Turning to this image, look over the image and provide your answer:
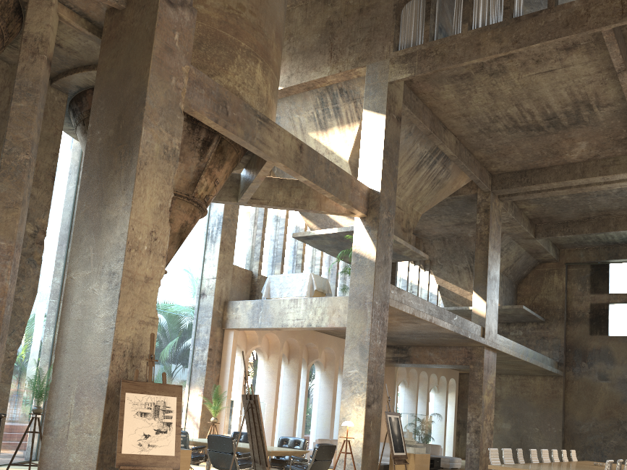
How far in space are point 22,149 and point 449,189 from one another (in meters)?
14.4

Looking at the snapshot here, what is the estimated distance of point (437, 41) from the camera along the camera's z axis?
14247 millimetres

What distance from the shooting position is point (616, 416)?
979 inches

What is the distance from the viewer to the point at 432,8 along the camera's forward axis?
578 inches

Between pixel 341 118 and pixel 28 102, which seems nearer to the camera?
pixel 28 102

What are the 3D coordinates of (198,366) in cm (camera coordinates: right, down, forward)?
(-287, 329, 1560)

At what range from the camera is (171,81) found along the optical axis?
8324mm

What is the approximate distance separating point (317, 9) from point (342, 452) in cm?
1080

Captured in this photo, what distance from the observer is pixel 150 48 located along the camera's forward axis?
8160 millimetres

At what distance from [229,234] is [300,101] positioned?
385cm

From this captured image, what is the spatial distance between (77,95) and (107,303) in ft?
16.9

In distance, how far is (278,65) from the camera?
12.3m

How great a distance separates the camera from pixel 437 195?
20.0m

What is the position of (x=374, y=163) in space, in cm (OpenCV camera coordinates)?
(134, -154, 1428)

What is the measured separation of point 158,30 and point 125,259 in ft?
9.62

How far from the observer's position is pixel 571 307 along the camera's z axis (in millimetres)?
27121

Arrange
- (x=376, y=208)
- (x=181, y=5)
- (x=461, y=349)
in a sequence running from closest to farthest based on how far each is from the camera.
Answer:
(x=181, y=5), (x=376, y=208), (x=461, y=349)

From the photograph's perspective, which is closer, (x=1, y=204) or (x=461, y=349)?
(x=1, y=204)

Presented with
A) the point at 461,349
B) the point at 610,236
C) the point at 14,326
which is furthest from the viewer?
the point at 610,236

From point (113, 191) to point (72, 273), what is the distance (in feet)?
3.74

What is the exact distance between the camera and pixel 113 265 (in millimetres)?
7462

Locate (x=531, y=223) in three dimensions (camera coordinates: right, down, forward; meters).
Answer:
(8.30, -0.43, 24.46)
